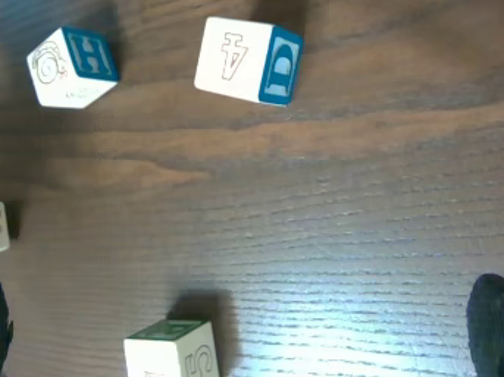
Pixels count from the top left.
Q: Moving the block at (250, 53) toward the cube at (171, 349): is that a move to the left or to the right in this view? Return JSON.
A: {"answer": "left"}
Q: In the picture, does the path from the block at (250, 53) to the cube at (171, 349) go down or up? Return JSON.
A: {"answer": "down"}
